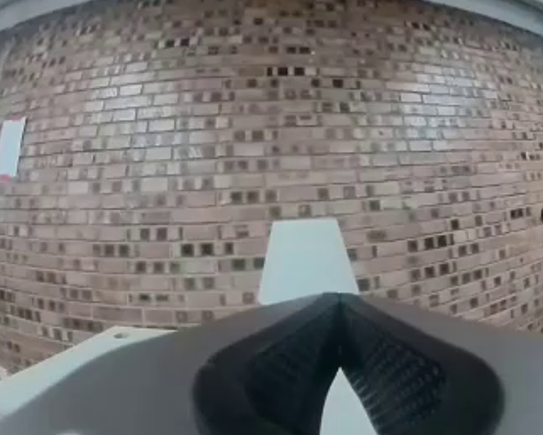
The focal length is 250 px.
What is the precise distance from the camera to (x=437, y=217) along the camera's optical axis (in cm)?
93.2

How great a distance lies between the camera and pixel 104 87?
1.032 m

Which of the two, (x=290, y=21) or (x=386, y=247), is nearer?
(x=386, y=247)

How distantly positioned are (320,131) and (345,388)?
2.828 ft

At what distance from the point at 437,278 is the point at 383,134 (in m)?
0.659

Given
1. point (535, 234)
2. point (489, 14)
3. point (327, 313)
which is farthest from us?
point (489, 14)

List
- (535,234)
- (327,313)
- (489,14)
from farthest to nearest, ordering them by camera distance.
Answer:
1. (489,14)
2. (535,234)
3. (327,313)

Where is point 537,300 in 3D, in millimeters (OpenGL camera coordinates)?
(1309, -517, -877)

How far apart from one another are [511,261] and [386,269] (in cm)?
68.6

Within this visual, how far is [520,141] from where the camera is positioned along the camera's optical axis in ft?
3.028

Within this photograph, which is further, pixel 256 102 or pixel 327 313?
pixel 256 102

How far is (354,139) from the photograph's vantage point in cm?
96.4

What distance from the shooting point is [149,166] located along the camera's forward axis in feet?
3.272

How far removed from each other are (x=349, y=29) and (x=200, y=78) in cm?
75.9

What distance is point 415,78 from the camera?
0.968m

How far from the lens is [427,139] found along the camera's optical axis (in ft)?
3.114

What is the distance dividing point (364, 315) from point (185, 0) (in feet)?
5.145

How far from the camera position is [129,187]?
3.271 ft

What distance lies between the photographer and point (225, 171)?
981mm

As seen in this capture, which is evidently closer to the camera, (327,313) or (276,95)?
(327,313)

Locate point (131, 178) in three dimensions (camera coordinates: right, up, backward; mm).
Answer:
(-564, 137, -999)

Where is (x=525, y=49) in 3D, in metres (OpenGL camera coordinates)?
(1.710, 1.113, -0.947)

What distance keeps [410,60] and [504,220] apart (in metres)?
0.949
